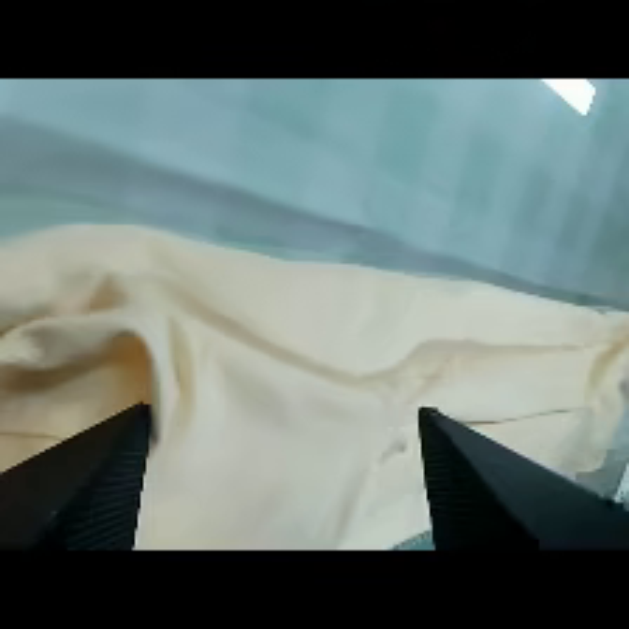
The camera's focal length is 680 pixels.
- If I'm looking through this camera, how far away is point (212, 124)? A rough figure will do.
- approximately 22 cm
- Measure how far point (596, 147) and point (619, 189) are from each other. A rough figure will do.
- approximately 7 cm
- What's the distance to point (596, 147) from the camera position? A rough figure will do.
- approximately 46 cm
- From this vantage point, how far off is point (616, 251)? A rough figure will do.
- approximately 55 cm
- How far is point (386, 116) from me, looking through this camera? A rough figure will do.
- approximately 28 cm
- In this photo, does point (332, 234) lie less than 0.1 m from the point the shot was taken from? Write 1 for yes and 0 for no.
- 0
